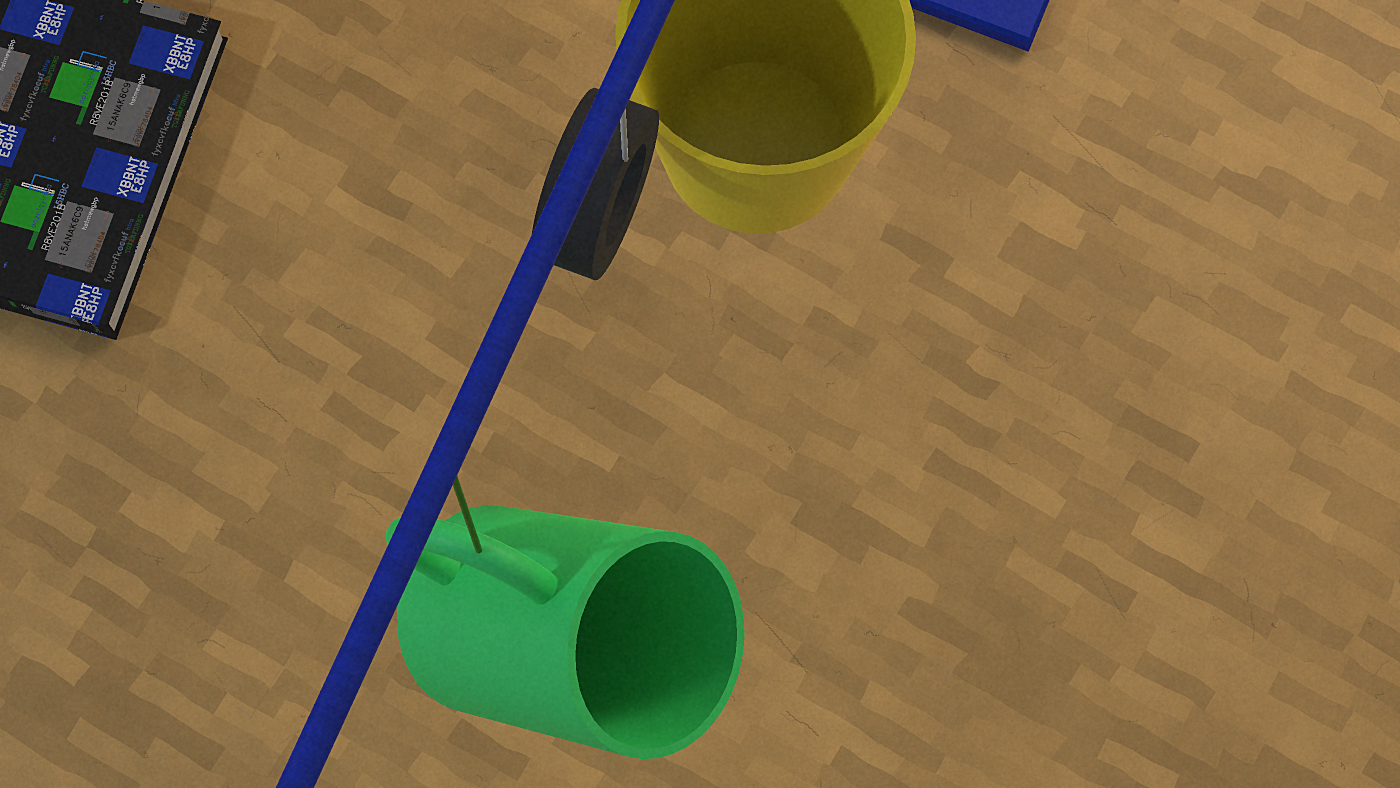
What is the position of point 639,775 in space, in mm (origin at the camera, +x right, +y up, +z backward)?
(-26, -163, -1024)

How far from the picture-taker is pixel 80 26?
1.105 metres

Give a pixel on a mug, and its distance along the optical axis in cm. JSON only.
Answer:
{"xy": [530, 617], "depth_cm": 70.0}

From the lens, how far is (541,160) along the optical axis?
1107mm

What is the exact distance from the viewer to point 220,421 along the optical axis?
42.09 inches

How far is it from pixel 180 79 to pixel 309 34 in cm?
6.6

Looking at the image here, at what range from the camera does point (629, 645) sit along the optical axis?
2.508 ft

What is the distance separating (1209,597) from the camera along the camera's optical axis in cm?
104.9

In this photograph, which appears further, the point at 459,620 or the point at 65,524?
the point at 65,524

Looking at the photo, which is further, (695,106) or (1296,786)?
(1296,786)

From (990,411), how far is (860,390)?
59 mm

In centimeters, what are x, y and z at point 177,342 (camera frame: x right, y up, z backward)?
(-23.6, 2.3, -108.0)

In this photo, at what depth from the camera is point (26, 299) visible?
1.066m

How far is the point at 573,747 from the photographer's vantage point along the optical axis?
1028 mm

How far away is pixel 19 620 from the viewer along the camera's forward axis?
3.418ft

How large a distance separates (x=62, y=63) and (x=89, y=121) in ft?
0.106

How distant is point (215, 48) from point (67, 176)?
3.66 inches

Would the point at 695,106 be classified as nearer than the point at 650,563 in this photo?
No
